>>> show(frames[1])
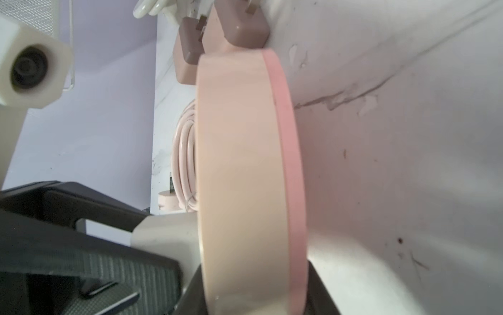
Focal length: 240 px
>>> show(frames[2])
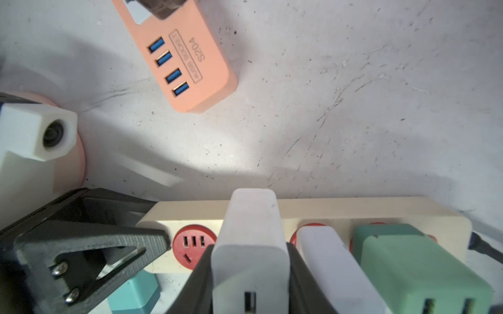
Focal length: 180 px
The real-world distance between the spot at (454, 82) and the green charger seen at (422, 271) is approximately 13.5 cm.
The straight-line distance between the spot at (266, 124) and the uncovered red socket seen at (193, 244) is 11.0 cm.
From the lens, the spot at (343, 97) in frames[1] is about 11.0 cm away.
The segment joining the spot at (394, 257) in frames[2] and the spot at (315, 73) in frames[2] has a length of 12.6 cm.
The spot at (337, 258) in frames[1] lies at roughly 12.0 cm from the camera.
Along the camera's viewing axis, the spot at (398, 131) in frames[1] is 9.2 cm out.
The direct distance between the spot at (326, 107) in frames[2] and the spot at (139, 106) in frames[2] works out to 16.5 cm.
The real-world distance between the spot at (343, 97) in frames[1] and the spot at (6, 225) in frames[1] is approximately 14.4 cm.
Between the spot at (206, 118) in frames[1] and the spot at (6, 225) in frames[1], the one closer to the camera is the spot at (206, 118) in frames[1].
